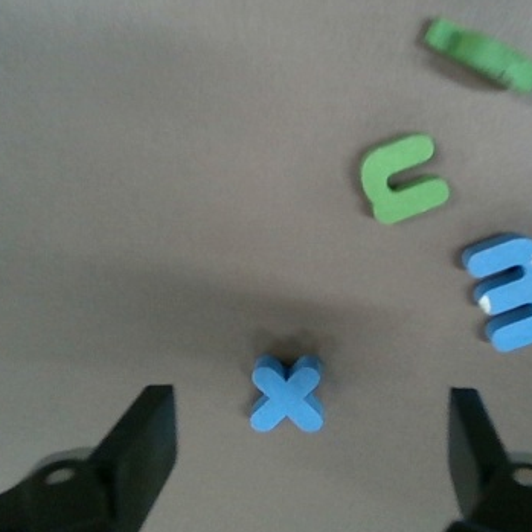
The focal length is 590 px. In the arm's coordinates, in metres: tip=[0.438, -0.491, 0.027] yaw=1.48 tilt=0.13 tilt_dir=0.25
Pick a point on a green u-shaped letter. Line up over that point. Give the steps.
Green u-shaped letter: pixel (378, 176)
Where the gripper would land: (312, 381)
Error right in the picture ~ 0.022 m
Error up in the picture ~ 0.067 m
Picture right, in the arm's axes = (cos(yaw), sin(yaw)) = (cos(1.48), sin(1.48)) = (0.091, 0.996)
Picture up, in the arm's axes = (-sin(yaw), cos(yaw)) = (-0.996, 0.091)
Move = error right * picture right + error up * picture up = 0.022 * (0.091, 0.996) + 0.067 * (-0.996, 0.091) = (-0.065, 0.028) m
Target = tip + move = (0.438, -0.491) + (-0.065, 0.028) = (0.373, -0.463) m
Length of the move = sqrt((-0.065)**2 + 0.028**2) = 0.071 m
Lined up to begin with (within 0.02 m)? 0.071 >= 0.02, so no
